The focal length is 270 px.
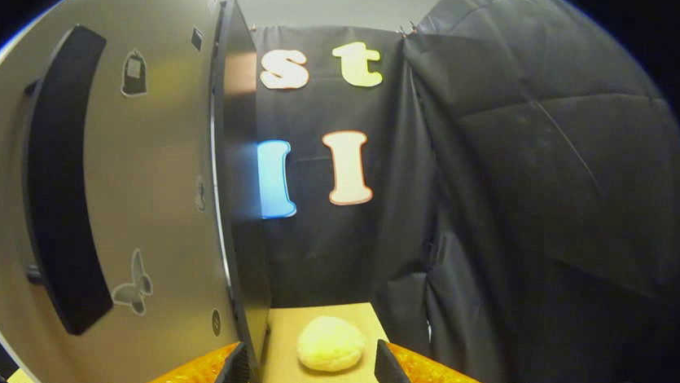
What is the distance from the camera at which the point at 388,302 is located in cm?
95.0

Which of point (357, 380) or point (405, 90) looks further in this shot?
point (405, 90)

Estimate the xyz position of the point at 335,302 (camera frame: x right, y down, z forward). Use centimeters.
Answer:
(-0.9, 48.7, 92.7)

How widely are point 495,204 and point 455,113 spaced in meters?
0.335

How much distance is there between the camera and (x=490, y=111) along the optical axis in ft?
1.908

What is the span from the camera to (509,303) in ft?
1.842

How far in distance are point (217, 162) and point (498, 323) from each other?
85.9cm

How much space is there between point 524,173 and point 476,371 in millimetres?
710

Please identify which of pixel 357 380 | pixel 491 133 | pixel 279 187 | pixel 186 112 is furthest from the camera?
pixel 279 187

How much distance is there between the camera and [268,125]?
0.876 meters

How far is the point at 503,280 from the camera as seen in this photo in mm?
600

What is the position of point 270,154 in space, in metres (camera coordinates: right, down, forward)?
(-0.224, -0.144, 0.835)

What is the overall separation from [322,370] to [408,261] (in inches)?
23.51

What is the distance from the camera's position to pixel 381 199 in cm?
98.2

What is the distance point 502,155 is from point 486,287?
454mm

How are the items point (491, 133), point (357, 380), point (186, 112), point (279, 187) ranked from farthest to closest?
point (279, 187), point (491, 133), point (357, 380), point (186, 112)

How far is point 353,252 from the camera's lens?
0.951 m

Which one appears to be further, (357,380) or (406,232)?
(406,232)

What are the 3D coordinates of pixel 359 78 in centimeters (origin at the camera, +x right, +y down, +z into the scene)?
(9.1, -53.1, 98.3)

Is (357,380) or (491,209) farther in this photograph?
(491,209)

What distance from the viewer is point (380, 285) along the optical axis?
97.2 cm

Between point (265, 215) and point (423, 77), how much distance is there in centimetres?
84.1

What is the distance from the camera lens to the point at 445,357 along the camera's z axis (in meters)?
0.724
